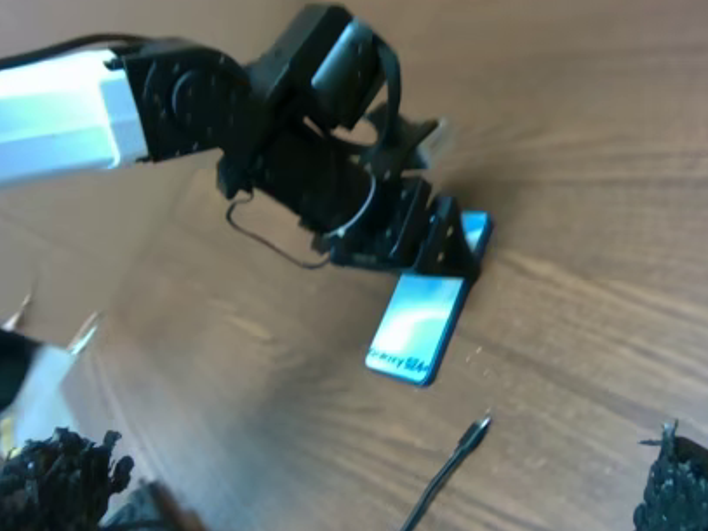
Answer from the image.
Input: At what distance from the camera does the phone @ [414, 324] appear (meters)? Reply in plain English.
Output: The depth of the phone @ [414, 324] is 0.474 meters.
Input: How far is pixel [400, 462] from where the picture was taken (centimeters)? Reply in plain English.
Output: Pixel [400, 462] is at a depth of 43.6 centimeters.
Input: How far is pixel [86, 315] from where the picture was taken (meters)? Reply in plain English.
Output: Looking through the camera, pixel [86, 315] is about 1.015 meters away.
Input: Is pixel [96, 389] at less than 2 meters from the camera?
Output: Yes
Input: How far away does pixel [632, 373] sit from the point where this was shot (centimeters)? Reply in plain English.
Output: The depth of pixel [632, 373] is 34.9 centimeters.
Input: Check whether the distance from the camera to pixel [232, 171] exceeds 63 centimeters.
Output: No
